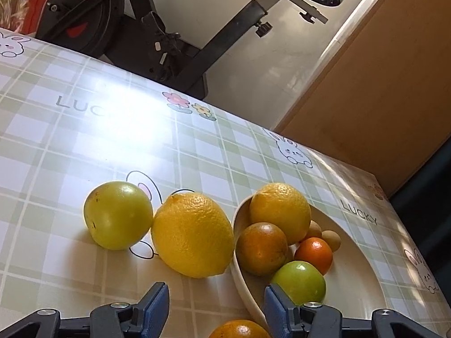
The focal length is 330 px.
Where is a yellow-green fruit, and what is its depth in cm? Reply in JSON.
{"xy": [193, 237], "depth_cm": 21.3}
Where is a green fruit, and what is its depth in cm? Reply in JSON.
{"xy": [116, 211], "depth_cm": 20.3}
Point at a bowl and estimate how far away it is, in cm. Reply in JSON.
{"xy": [354, 291], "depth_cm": 33.4}
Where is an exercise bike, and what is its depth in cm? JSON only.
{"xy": [84, 18], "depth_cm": 96.9}
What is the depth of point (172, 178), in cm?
31.8
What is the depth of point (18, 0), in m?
0.701
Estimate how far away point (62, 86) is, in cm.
32.5
